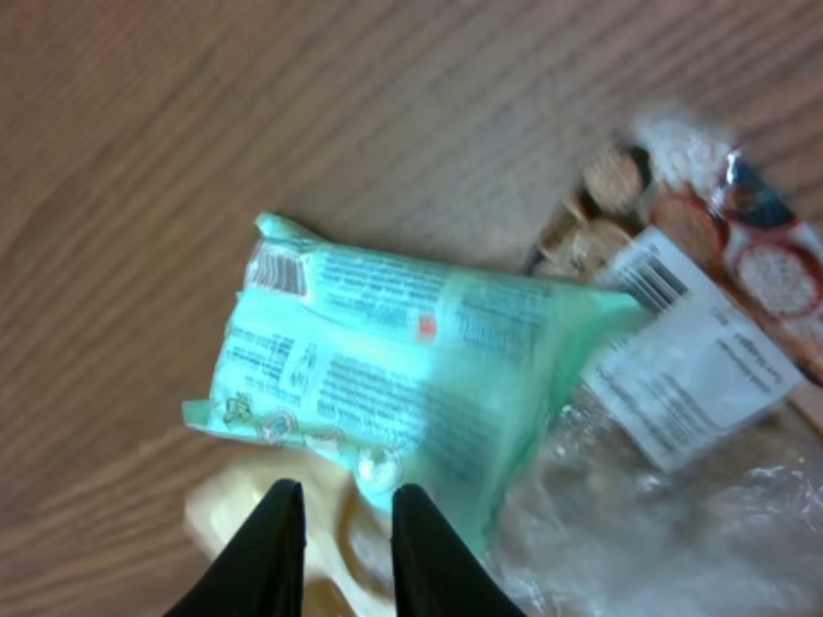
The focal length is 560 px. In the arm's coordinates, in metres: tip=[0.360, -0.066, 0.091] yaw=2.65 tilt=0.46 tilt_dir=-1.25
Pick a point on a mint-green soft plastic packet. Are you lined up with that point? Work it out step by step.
Mint-green soft plastic packet: pixel (393, 371)
Spot straight below the gripper: (437, 401)
Offset right in the picture ≈ -0.013 m
Offset up in the picture ≈ 0.008 m
Picture right, in the arm's axes = (cos(yaw), sin(yaw)) = (cos(2.65), sin(2.65)) = (-0.882, 0.472)
Picture up, in the arm's axes = (-sin(yaw), cos(yaw)) = (-0.472, -0.882)
Move = offset right * picture right + offset up * picture up = -0.013 * (-0.882, 0.472) + 0.008 * (-0.472, -0.882) = (0.008, -0.013) m
New position = tip + move = (0.360, -0.066) + (0.008, -0.013) = (0.368, -0.079) m
Distance to move = sqrt(0.008^2 + (-0.013)^2) = 0.015 m
Lined up (within 0.02 m)? 0.015 < 0.02, so yes
